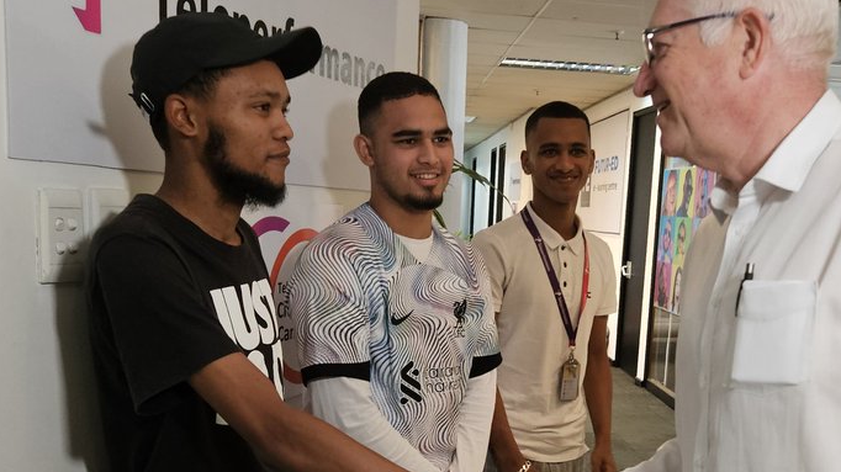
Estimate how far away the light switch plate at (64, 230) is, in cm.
139.6
